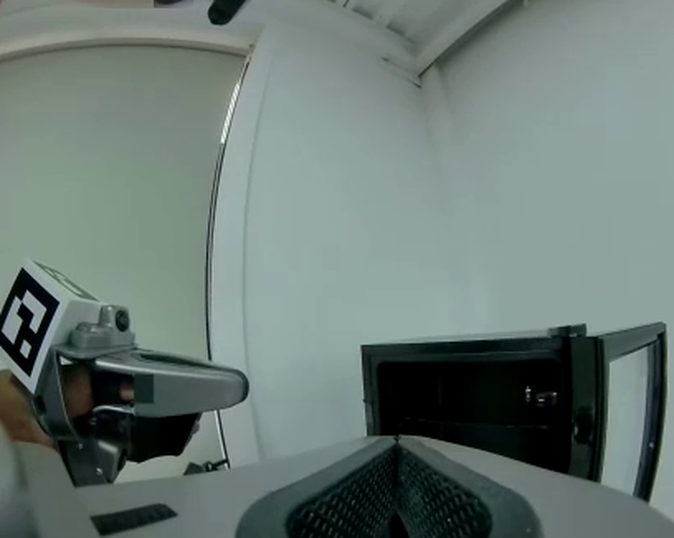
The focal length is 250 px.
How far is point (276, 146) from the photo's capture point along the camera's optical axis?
2.840ft

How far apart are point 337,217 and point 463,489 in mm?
858

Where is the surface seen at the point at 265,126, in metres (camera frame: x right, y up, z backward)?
(-0.265, 0.506, -0.872)

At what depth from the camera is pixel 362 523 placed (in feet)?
0.20

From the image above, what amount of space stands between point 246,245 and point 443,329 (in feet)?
2.50

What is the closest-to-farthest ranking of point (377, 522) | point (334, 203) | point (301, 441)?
point (377, 522) → point (301, 441) → point (334, 203)

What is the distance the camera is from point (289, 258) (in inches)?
30.70

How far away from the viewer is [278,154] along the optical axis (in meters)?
0.86

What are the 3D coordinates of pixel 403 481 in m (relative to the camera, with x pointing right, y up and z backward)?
(0.023, -0.085, -0.075)

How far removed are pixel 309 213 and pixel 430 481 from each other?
82.7 centimetres

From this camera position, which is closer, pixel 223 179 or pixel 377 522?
pixel 377 522

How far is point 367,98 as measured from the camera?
3.615 ft

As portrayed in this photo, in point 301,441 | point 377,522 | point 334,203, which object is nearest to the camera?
point 377,522

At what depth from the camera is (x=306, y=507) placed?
0.170 feet

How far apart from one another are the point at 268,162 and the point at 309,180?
148 mm

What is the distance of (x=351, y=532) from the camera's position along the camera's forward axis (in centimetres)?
5.8

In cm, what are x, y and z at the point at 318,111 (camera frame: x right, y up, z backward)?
(-9.6, 63.1, -97.3)

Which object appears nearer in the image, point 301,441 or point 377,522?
point 377,522

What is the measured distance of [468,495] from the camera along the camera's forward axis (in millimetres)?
47

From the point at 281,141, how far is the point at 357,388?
878mm

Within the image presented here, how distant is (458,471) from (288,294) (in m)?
0.71

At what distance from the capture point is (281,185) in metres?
0.83

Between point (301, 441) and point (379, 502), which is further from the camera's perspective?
point (301, 441)
